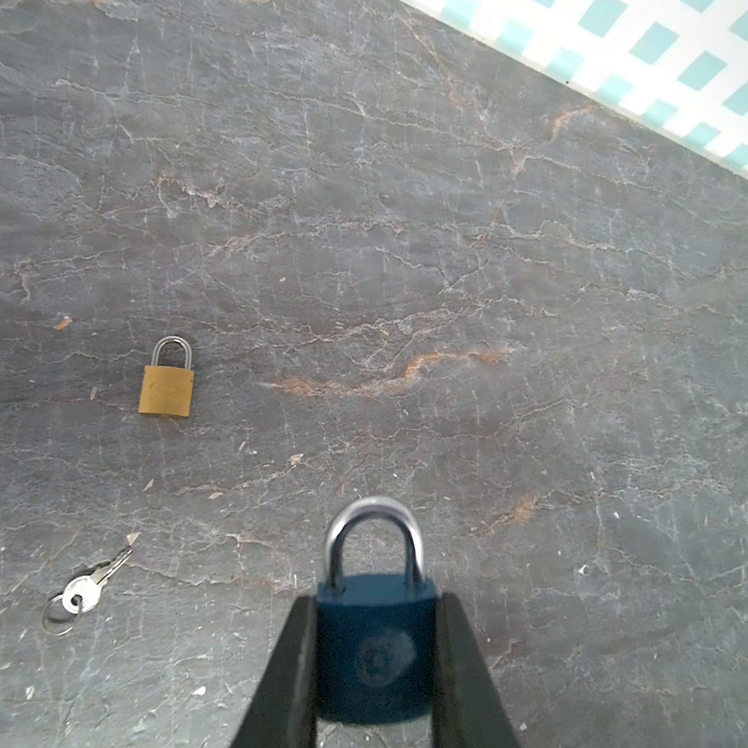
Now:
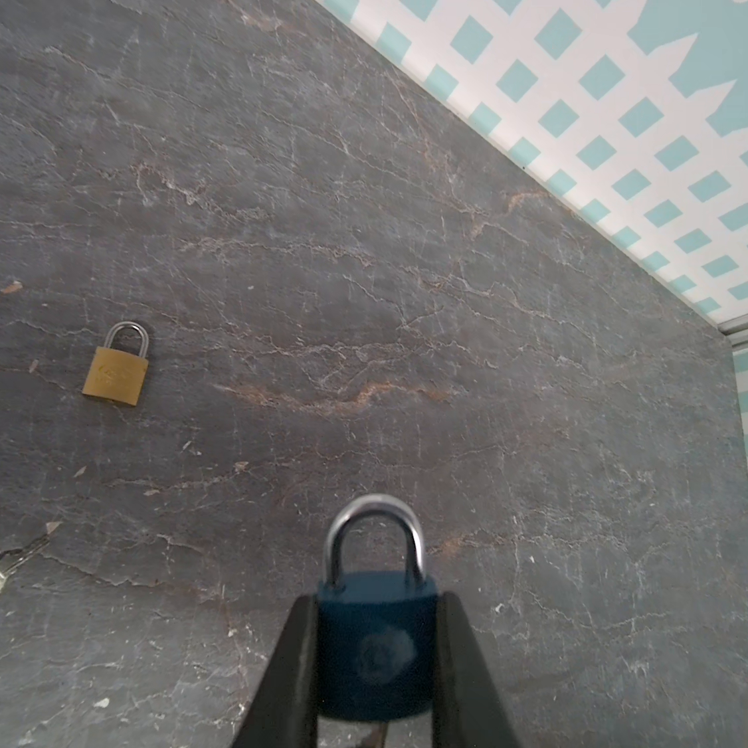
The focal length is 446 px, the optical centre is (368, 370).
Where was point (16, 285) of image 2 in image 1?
[67, 320]
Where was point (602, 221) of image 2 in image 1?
[669, 123]
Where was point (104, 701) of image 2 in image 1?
[201, 689]
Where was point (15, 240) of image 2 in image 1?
[59, 278]
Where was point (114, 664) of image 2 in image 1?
[205, 656]
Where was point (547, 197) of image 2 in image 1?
[598, 110]
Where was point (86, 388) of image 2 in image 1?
[141, 407]
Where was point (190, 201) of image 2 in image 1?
[211, 204]
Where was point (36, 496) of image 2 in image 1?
[115, 512]
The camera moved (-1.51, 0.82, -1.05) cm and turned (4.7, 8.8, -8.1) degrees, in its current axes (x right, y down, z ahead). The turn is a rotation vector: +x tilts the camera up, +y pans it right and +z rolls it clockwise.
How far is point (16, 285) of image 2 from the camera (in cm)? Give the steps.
In image 1: (67, 320)
Lens distortion: small
Corrected for the turn = (67, 320) rotated by (-4.7, -8.8, 8.1) degrees = (-32, 301)
Disparity in x = -32 - 16 = -48 px
Pixels from centre = -32 - 368 = -400 px
Depth = (focal length × move right - pixels from centre × move ahead) / disparity = (446 × (-1.51) - (-400) × (-1.05)) / (-48) = (-673.46 - 420) / (-48) = -1093.46 / (-48) = 22.8 cm
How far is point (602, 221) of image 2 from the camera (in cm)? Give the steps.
In image 1: (669, 123)
Lens distortion: small, but non-square pixels can throw off triangulation
Estimated depth ≈ 55.9 cm
